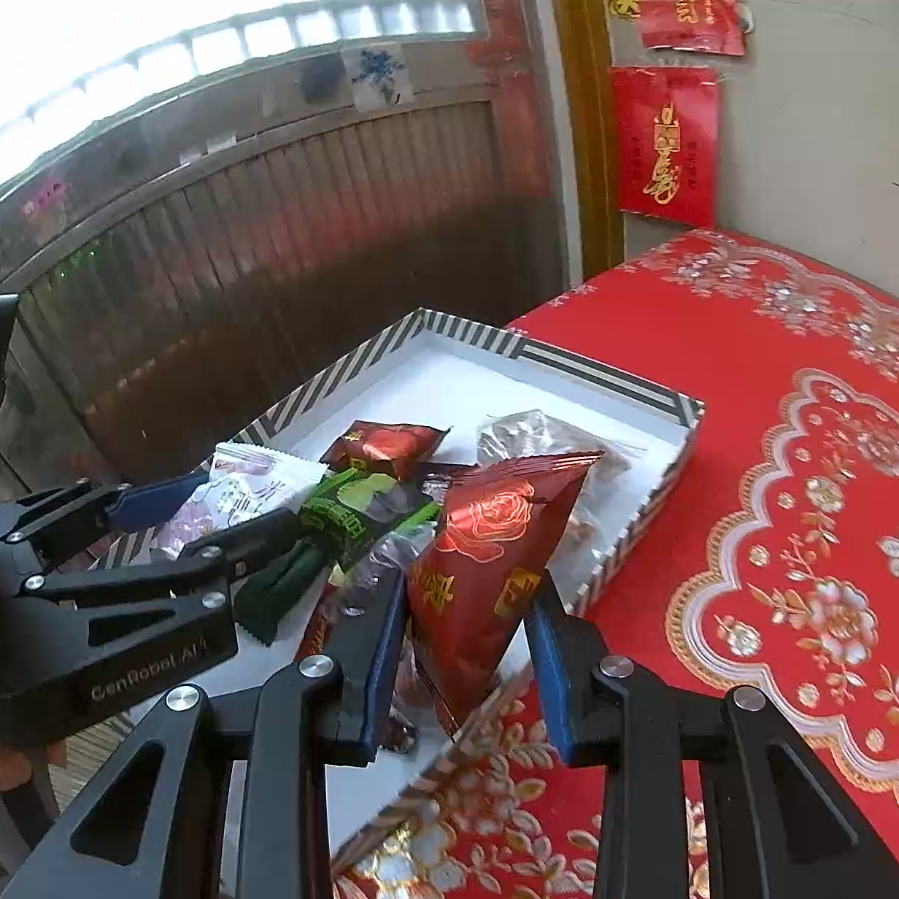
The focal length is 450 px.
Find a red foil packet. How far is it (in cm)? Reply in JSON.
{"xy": [470, 587], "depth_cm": 9.5}
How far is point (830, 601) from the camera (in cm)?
16.2
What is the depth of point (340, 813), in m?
0.142
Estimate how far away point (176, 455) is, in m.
0.429
